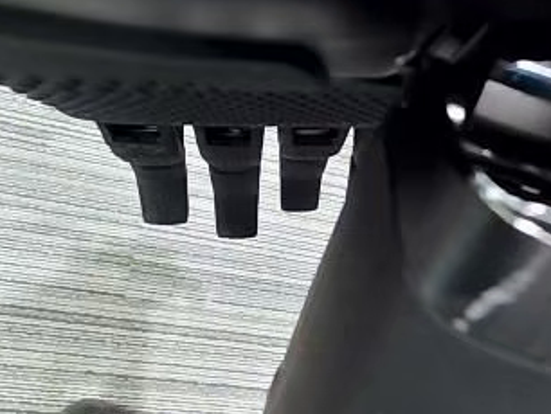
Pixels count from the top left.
Q: I want to know how far pixel column 31, row 215 is from the camera. Measure in mm.
A: 547 mm
Q: Of pixel column 362, row 94 and pixel column 233, row 272, which is a longer way from the camera?
A: Pixel column 233, row 272
Q: distance camera pixel column 90, row 49
Measure in mm.
A: 61 mm
Q: Between pixel column 31, row 215 and pixel column 233, row 272, what's the distance? Measure in mm.
A: 203 mm
Q: How much distance separates the camera from pixel column 352, row 227? Measure in mm.
A: 69 mm
Q: Would pixel column 431, row 58 be more than 100 mm from the camera in this shot? (Y/N)
A: N
